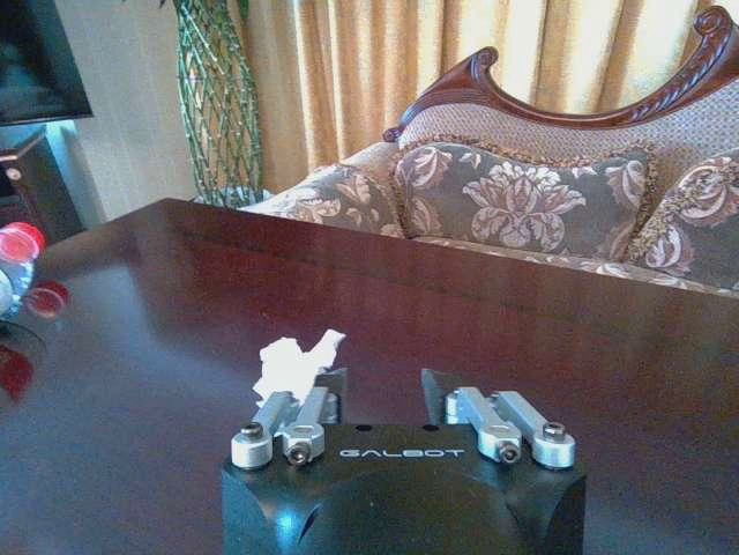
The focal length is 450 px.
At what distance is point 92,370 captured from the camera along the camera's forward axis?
296mm

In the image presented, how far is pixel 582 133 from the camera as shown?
1320mm

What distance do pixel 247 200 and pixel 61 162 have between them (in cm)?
104.4

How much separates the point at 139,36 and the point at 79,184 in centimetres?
81.1

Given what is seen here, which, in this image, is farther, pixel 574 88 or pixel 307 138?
pixel 307 138

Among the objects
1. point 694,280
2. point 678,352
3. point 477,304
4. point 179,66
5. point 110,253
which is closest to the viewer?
point 678,352

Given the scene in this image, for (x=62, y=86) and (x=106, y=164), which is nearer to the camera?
(x=62, y=86)

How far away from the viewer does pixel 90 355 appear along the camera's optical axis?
0.311m

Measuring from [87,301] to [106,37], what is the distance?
2351 millimetres

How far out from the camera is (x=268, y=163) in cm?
263.7

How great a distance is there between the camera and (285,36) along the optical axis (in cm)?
222.7

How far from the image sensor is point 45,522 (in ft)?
0.677

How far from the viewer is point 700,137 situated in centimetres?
117.6

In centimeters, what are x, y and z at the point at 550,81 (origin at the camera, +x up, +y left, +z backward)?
(80.5, -75.0, -181.7)

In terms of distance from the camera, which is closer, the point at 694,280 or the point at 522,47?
the point at 694,280

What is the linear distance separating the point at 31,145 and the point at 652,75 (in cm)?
250.3

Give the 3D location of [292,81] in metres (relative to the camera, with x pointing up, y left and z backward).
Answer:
(1.031, 0.372, -2.334)

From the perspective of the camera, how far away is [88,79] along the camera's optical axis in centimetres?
210.8

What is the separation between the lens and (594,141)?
128.5cm

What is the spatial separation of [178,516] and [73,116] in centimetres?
215.2

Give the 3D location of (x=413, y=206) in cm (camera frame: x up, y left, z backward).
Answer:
(22.4, -14.9, -136.7)

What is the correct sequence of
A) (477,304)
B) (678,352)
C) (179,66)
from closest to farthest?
(678,352) → (477,304) → (179,66)

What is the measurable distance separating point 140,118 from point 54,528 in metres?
2.598
